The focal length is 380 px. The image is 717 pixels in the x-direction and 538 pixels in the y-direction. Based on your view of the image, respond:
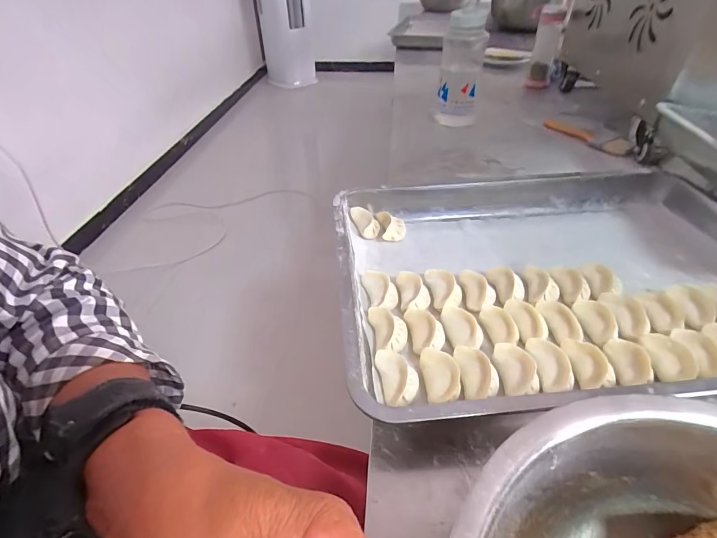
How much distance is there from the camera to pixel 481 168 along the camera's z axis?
2.312ft

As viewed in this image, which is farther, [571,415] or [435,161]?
[435,161]

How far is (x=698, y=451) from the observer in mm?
239

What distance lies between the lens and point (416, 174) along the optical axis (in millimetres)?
707

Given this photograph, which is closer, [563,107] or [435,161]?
[435,161]

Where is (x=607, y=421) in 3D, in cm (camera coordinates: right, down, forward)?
(15.3, 9.4, 23.4)

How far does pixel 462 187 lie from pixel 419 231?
99 millimetres

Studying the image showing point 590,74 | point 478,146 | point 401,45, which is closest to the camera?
point 478,146

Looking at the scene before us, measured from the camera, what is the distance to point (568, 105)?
1.013 m

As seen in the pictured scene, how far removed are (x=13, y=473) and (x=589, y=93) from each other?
4.545 ft

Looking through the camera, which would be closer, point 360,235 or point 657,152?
point 360,235

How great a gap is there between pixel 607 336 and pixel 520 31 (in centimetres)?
162.6

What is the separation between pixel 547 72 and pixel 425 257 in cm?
82.4

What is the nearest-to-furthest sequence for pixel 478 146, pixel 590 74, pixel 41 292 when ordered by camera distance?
pixel 41 292, pixel 478 146, pixel 590 74

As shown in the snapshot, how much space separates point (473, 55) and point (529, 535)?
0.840 metres

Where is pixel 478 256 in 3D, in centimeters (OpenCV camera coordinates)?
(16.2, -1.7, 51.6)

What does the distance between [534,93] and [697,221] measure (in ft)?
2.119

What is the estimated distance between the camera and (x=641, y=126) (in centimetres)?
64.9

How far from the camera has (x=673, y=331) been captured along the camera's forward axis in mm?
355

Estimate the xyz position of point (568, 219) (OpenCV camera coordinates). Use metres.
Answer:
(0.303, -0.072, 0.547)

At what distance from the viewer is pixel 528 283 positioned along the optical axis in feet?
1.415

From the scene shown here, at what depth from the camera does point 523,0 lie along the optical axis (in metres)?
1.483

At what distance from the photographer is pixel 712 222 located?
51.0 centimetres
